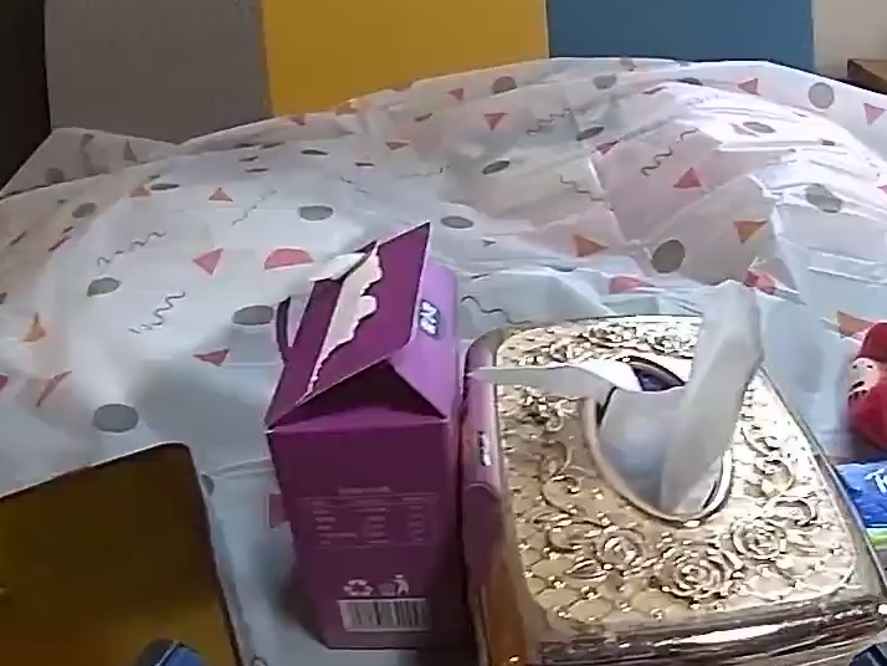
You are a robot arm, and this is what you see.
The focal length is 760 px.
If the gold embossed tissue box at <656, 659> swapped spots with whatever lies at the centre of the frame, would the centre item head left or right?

Right.

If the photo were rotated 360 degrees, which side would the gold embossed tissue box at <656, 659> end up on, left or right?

Right.

